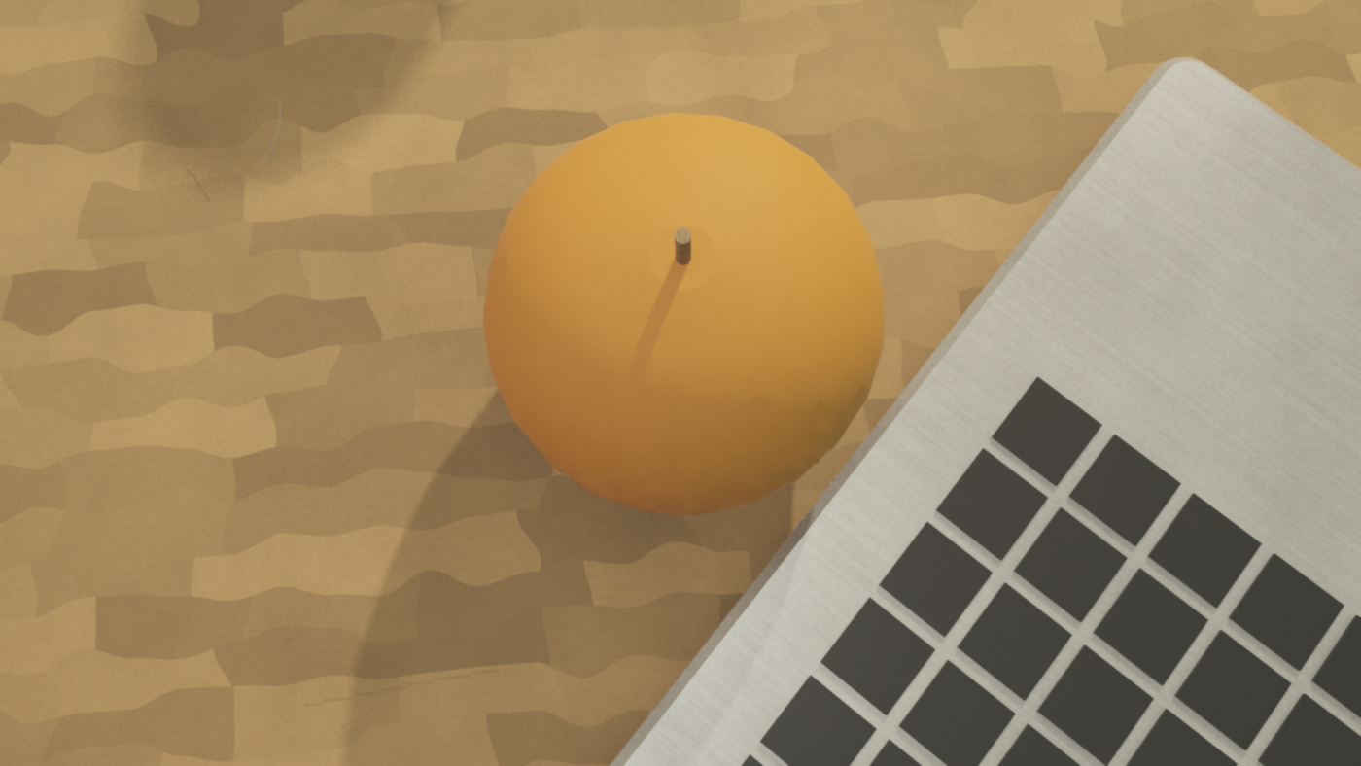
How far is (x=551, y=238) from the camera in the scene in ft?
0.601

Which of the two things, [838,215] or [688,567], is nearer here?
[838,215]

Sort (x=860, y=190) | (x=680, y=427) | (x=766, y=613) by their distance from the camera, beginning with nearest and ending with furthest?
(x=680, y=427) → (x=766, y=613) → (x=860, y=190)

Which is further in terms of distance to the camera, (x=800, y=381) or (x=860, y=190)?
(x=860, y=190)

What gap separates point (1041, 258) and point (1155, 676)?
86 mm

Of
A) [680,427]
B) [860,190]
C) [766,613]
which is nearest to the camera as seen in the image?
[680,427]

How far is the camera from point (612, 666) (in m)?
0.230

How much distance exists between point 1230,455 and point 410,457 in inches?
6.66

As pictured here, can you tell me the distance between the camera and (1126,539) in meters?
0.222

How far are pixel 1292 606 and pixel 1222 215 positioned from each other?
0.081 meters

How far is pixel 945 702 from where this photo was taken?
8.47 inches

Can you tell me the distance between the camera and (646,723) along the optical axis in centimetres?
21.7

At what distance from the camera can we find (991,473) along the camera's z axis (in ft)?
0.737

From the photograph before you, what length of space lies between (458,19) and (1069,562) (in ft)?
0.592

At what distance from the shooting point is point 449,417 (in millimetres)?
241

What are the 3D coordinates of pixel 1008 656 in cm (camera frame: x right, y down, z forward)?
(6.4, 5.3, 21.7)

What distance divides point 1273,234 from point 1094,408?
0.055 meters

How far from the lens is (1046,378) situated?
230 mm

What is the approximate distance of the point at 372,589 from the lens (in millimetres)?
233

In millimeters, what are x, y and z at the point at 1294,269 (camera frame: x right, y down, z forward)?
(128, -24, 234)

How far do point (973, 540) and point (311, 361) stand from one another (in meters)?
0.145

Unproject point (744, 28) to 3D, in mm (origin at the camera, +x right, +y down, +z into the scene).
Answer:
(15, -82, 260)
